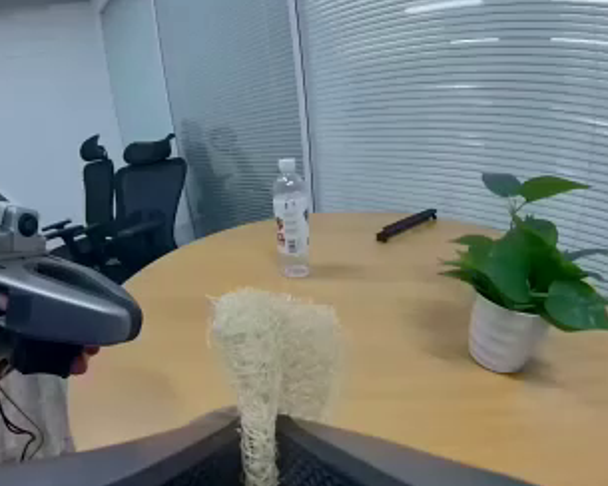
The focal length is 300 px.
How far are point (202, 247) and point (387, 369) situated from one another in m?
0.619

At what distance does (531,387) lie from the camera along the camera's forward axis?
290 mm

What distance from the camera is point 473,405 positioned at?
0.283 m

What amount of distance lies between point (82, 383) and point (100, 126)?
110.11 inches

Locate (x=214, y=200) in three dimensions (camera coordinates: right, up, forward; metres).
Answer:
(-0.580, 0.287, 1.907)

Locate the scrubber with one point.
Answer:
(276,365)

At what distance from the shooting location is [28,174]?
191.1cm

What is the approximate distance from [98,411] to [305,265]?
1.426 ft

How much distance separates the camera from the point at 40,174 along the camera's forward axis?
6.521 ft

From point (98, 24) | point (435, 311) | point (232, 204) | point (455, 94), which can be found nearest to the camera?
point (435, 311)

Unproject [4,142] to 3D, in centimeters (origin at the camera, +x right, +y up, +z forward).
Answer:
(-238.3, 89.6, 172.8)

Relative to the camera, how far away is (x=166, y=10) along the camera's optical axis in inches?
61.58

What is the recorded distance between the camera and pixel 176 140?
1952mm

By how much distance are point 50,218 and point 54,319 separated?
111.40 inches

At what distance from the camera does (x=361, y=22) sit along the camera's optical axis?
922 mm

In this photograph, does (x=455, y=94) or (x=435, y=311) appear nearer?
(x=435, y=311)

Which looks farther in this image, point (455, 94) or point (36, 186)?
point (36, 186)

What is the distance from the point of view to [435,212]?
0.889 m
